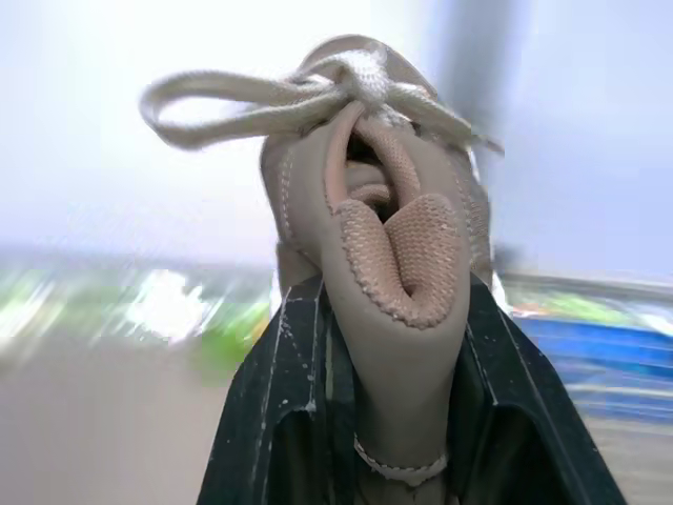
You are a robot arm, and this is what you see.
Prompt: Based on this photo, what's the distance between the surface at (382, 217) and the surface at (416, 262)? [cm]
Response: 2.2

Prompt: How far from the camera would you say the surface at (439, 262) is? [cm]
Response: 6.4

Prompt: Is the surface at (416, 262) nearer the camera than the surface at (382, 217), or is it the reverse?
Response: surface at (416, 262)

